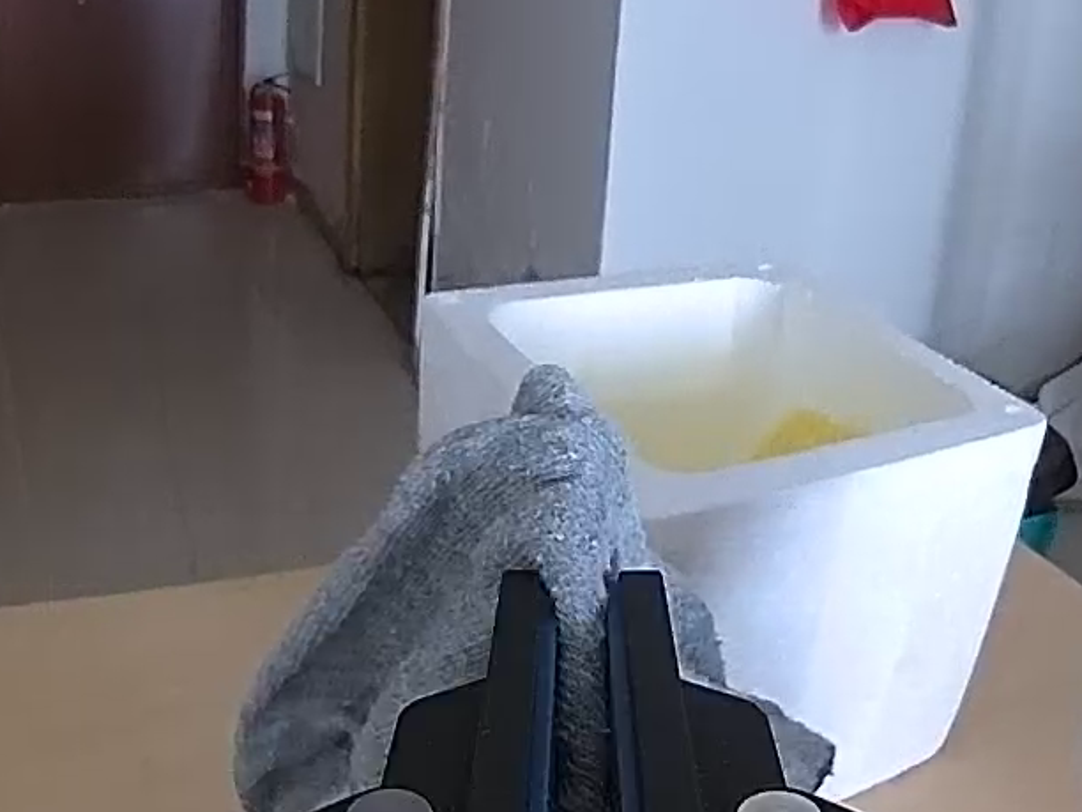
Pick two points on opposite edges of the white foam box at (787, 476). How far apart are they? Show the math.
Physical size ≈ 22.1 cm
Endpoints: (561, 281), (980, 642)
Apparent size = √((980 - 561)² + (642 - 281)²) = 553 px
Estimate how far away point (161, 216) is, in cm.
356.9
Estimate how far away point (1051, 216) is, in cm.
210.9
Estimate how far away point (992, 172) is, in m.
1.990
